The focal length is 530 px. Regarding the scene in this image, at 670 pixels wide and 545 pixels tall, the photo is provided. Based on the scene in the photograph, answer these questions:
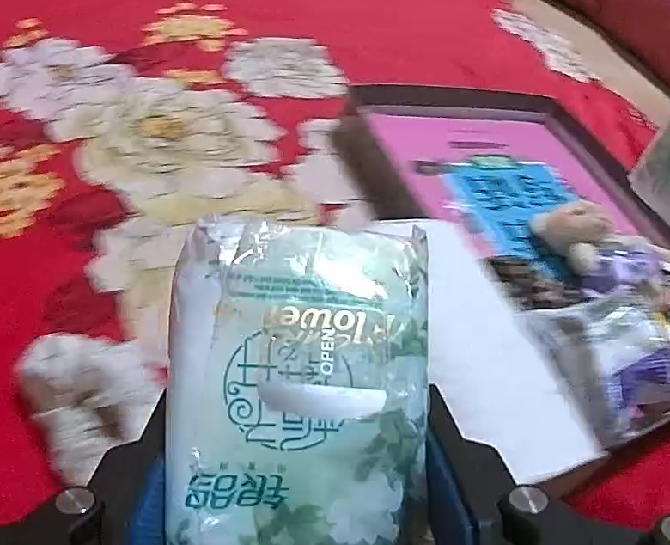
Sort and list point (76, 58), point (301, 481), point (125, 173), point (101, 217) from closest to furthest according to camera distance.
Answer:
1. point (301, 481)
2. point (101, 217)
3. point (125, 173)
4. point (76, 58)

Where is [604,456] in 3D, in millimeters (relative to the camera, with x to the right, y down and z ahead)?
(100, 67, 168)

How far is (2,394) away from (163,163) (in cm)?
18.8

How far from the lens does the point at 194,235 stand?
4.30 inches

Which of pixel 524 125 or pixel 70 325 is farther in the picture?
pixel 524 125

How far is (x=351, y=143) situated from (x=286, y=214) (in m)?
0.091

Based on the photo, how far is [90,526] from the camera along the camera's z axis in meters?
0.070

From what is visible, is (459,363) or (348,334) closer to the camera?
(348,334)

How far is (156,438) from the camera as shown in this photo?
9.3 cm

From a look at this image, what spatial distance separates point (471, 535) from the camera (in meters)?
0.075

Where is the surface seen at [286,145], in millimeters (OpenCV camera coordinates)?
(-34, -90, 369)

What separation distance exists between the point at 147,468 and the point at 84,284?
19.7cm

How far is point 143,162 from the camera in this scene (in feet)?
1.088

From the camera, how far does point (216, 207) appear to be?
1.009 feet

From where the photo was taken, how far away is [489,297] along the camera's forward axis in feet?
0.673

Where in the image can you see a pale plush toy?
[76, 393]

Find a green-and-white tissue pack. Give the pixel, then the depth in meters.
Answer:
(301, 393), 0.097 meters

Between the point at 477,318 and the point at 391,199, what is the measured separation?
0.149 metres

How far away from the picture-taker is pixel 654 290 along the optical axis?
0.922 feet
